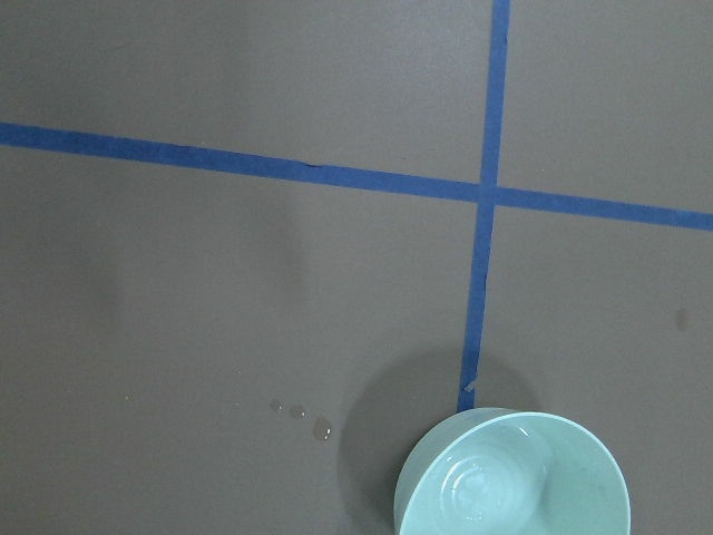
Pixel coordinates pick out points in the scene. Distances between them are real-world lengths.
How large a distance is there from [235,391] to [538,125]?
0.21 meters

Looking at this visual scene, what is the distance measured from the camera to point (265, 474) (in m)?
0.26

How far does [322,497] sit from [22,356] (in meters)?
0.16

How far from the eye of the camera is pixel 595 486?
26.6 cm

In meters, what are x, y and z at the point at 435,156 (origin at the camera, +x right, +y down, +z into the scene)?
(0.041, -0.059, 0.272)

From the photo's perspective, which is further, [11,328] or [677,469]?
[677,469]

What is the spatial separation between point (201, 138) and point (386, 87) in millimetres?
96

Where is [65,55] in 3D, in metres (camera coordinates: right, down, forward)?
(-0.133, -0.098, 0.235)

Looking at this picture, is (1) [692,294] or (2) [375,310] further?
(1) [692,294]

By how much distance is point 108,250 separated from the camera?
0.24m

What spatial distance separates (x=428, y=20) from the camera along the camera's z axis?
26.6 centimetres

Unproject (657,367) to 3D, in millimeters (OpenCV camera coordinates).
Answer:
(179, 58, 306)

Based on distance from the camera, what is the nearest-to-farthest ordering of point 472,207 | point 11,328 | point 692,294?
point 11,328, point 472,207, point 692,294

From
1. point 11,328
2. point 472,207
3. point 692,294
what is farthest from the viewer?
point 692,294

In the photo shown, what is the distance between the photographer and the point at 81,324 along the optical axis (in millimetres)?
243

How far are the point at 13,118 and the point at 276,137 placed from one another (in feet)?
0.39

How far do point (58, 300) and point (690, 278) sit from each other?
34.4 centimetres

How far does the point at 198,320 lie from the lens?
0.831 ft

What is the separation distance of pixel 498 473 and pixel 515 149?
0.581 feet

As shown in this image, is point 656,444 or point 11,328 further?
point 656,444

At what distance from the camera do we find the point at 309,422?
0.27 meters

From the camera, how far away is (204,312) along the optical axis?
253 millimetres

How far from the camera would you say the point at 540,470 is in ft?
0.94
